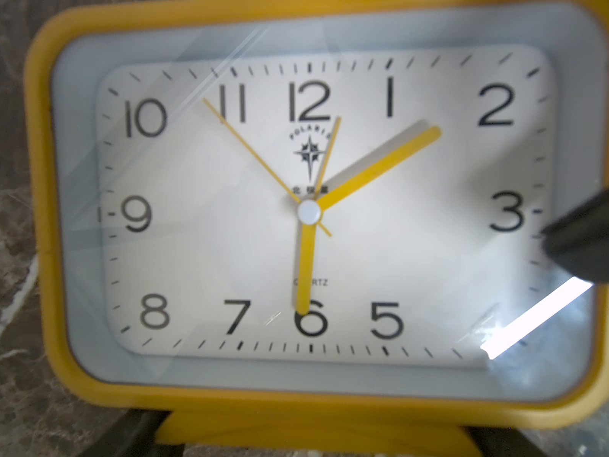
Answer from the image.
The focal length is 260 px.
Distance of the spot at pixel (144, 34) from the lens? Answer: 7.1 centimeters
Estimate the distance between the camera and the spot at pixel (270, 161). Answer: 7.7 centimeters
what is distance between the spot at pixel (501, 19) and the spot at pixel (118, 224) Answer: 12.1 centimeters
How far away from the viewer does the spot at pixel (299, 217) sit? Answer: 7.5 centimeters
What's the camera depth reading for the spot at pixel (504, 206)? Answer: 7.0 centimeters
What's the depth to the spot at pixel (501, 19)? Answer: 6.3 centimeters
Check whether the distance from the camera to the spot at pixel (118, 224) is below 16 centimeters. Yes or no? Answer: yes
